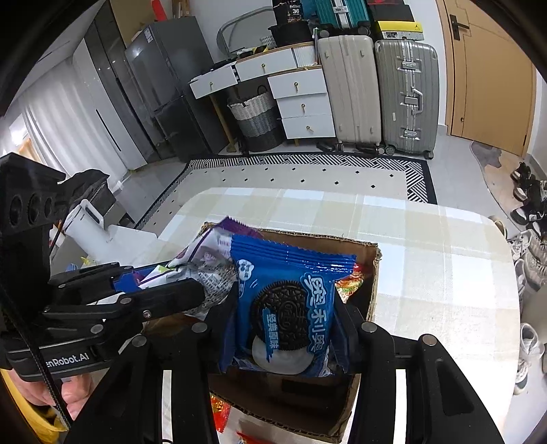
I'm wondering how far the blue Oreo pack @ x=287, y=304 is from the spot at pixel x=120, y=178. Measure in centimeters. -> Close to 367.3 cm.
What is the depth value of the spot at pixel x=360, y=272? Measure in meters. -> It's roughly 0.171 m from the lens.
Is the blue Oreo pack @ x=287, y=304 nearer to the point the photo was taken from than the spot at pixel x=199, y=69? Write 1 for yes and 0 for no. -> 1
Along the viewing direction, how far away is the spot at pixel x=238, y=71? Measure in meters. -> About 1.024 m.
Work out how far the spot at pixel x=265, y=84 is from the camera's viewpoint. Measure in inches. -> Roughly 48.5 in from the viewpoint.
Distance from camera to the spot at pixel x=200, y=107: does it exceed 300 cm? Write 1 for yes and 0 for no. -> 0
